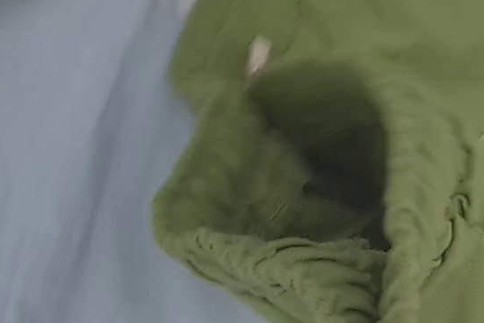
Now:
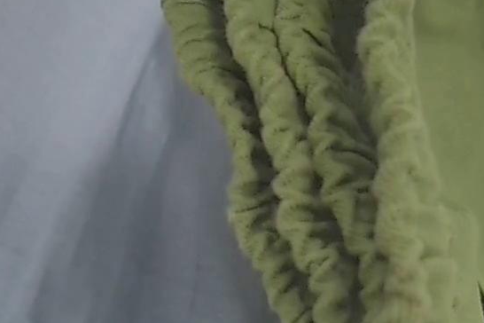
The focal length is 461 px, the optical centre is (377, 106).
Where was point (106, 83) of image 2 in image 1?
out of view
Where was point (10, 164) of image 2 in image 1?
out of view
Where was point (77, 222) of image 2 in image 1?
out of view
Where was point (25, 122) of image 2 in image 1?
out of view
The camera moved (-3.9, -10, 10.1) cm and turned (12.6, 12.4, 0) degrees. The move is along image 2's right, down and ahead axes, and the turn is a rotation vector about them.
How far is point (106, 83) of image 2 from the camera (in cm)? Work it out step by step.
In image 1: out of view, so can't triangulate
Depth: about 10.7 cm
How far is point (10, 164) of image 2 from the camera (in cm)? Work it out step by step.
In image 1: out of view, so can't triangulate
Depth: about 8.3 cm
